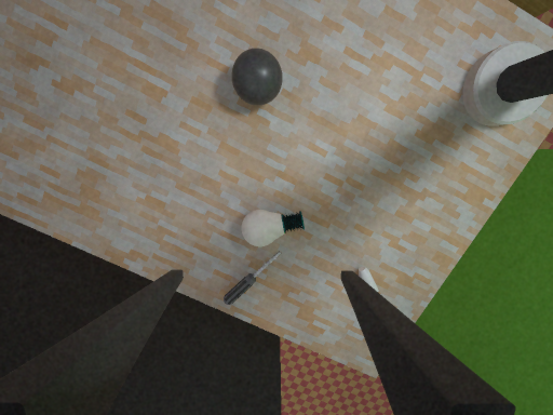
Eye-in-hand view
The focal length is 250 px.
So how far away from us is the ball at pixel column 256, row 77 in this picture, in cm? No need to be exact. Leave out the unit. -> 25
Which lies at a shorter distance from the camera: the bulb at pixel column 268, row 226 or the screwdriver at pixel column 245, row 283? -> bulb
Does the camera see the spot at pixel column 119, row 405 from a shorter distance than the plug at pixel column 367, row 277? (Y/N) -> N.
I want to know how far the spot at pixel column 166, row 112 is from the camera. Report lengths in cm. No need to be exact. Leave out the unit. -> 31
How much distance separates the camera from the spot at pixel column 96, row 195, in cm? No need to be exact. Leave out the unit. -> 33
